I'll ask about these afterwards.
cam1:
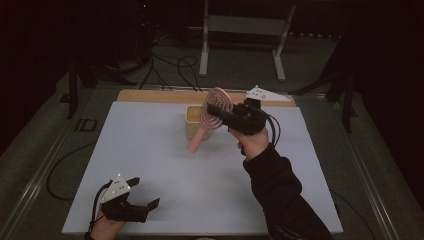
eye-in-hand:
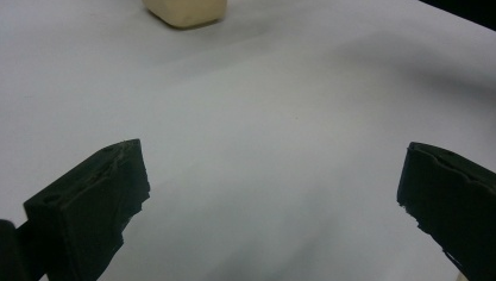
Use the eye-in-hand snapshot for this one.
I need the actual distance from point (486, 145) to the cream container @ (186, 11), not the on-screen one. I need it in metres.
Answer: It's about 0.321 meters.
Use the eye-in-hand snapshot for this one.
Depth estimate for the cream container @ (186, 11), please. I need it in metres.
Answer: Maybe 0.274 meters.
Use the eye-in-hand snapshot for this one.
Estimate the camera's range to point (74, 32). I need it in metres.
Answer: I'd estimate 0.258 meters.
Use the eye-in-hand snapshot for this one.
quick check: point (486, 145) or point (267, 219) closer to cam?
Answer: It's point (267, 219).
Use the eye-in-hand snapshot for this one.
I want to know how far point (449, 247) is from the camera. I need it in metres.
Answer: 0.070 meters or so.
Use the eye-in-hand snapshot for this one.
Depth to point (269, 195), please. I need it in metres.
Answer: Roughly 0.169 meters from the viewpoint.
